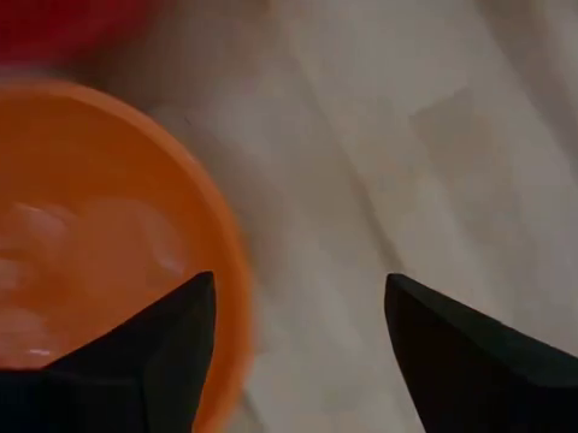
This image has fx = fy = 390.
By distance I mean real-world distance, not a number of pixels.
The Euclidean distance from the spot at <247, 156> to the spot at <311, 365> measures 6.2 inches.
Measured from the camera, the spot at <112, 248> is 10.1 inches away.
From the lens, the spot at <311, 365> is about 11.3 inches away.
The camera's distance to the spot at <542, 167> comes out to 10.3 inches.
The estimated depth of the spot at <130, 55> from the camera is 10.4 inches.
